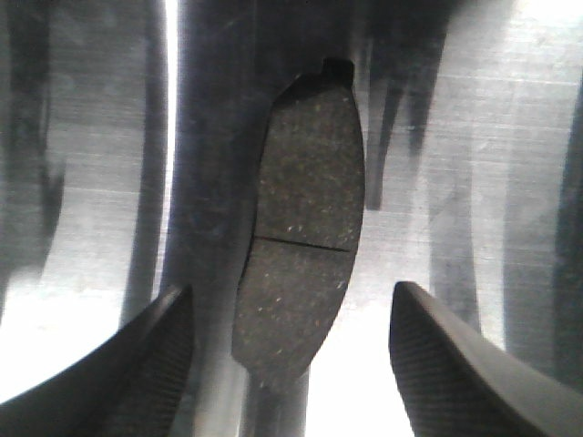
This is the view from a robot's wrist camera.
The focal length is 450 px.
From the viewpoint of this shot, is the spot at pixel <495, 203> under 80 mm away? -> No.
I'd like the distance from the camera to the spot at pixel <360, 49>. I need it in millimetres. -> That's 147 mm.
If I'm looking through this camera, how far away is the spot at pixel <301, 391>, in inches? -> It's 7.1 in away.
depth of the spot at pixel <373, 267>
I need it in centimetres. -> It's 16.6 cm away.
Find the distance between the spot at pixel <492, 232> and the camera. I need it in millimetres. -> About 161 mm from the camera.
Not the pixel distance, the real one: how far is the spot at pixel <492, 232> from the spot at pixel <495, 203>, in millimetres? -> Approximately 11 mm.
